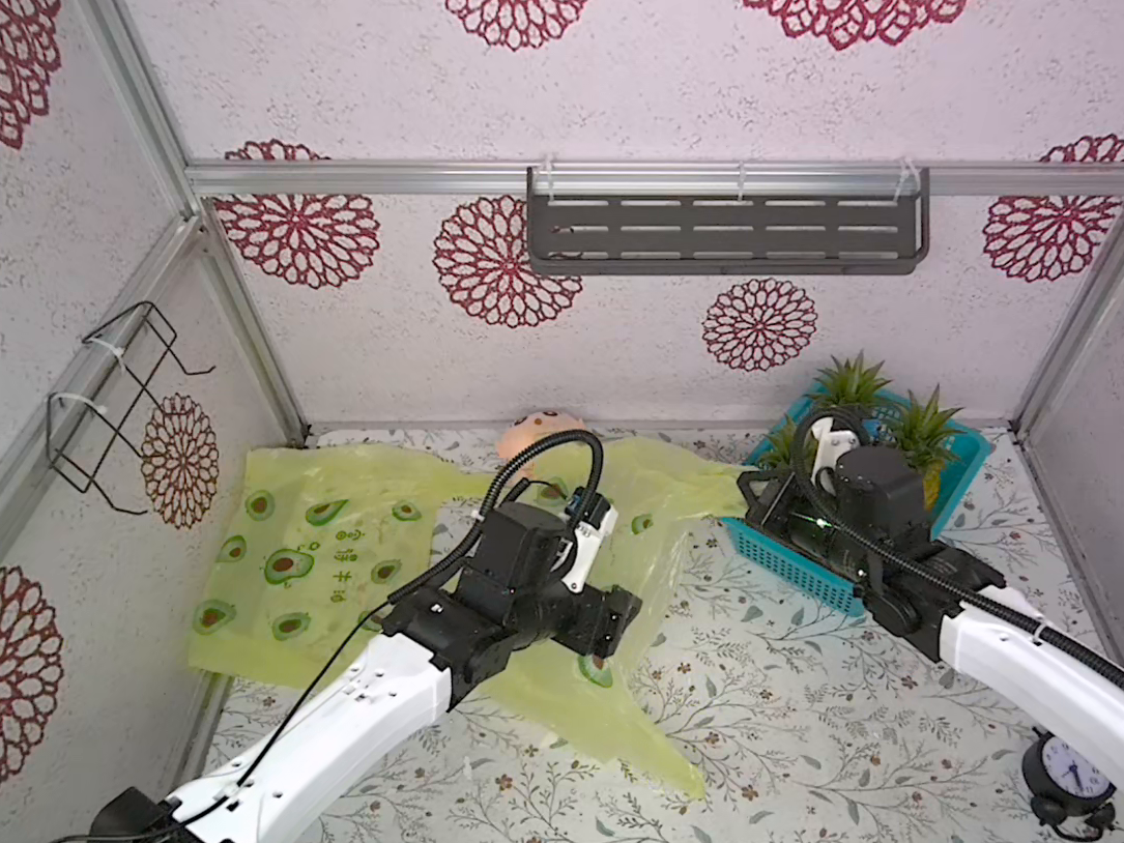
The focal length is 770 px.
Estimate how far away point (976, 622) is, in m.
0.555
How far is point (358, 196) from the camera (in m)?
0.983
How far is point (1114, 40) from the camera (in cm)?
84.8
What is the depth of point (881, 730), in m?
0.921
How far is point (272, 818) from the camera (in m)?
0.439
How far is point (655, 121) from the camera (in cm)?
91.4
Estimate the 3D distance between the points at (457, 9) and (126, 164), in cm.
41.3
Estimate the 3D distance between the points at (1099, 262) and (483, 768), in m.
1.041
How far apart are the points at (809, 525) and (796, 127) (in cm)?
51.7
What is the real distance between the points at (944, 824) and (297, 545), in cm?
89.8
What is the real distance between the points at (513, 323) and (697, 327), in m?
0.274
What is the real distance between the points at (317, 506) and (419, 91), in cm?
57.8
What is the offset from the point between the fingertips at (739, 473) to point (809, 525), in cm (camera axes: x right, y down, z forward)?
4.8, 5.1, -11.3
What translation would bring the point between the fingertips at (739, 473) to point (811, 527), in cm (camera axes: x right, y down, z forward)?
4.9, 5.3, -11.4
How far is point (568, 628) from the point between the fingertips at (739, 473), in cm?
24.7
